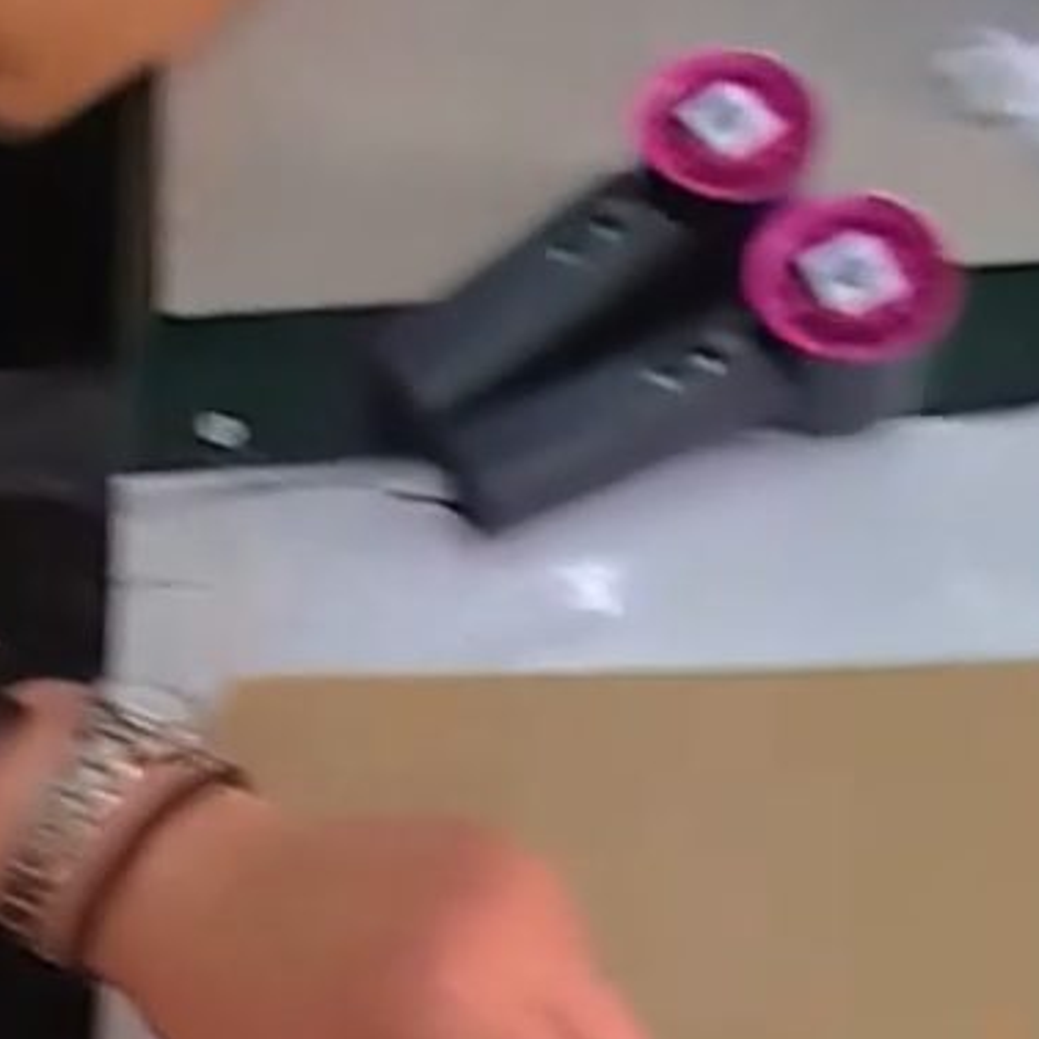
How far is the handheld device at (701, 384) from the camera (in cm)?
47.9
